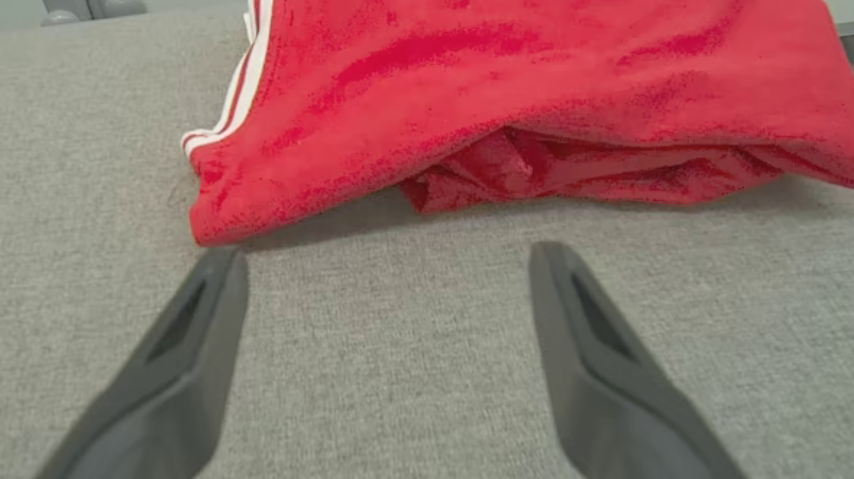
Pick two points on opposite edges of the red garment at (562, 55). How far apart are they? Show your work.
Actual size ~ 19.9 cm
Endpoints: (231, 84), (835, 32)
Size in the image = sqrt((835 - 231)**2 + (84 - 32)**2) = 606 px
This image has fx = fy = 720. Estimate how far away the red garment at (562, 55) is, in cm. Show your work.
Depth = focal length * actual size / size in the image = 720 * 19.9 / 606 = 23.6 cm
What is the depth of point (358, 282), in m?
0.204
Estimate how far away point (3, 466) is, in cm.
17.5
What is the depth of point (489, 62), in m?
0.222
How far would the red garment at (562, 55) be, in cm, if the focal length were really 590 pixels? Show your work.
Depth = focal length * actual size / size in the image = 590 * 19.9 / 606 = 19.4 cm
